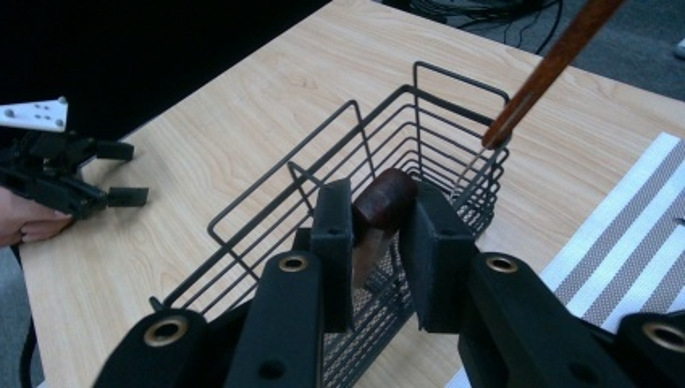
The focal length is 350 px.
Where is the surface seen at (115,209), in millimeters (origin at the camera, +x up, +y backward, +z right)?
(-19, -421, -273)

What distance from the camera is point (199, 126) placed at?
1.564ft

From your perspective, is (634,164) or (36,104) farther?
(36,104)

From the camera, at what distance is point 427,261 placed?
0.08 meters

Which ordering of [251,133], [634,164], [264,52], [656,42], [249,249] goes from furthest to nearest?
[656,42] > [264,52] > [251,133] > [634,164] > [249,249]

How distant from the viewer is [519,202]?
1.019 ft

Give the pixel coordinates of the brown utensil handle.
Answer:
(386, 201)

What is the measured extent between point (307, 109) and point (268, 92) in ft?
0.25

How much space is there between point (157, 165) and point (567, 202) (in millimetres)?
458

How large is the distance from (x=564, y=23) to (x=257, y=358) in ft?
5.70

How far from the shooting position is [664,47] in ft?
3.88

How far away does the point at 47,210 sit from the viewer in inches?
14.80

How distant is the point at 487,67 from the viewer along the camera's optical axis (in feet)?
1.38

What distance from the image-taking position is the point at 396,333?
0.27 metres

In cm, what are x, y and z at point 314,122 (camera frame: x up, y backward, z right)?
(8.8, -43.2, -3.4)

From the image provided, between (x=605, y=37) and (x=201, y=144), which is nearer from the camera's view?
(x=201, y=144)

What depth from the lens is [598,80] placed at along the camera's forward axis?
37.4 centimetres

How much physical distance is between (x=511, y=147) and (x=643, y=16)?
1467 mm
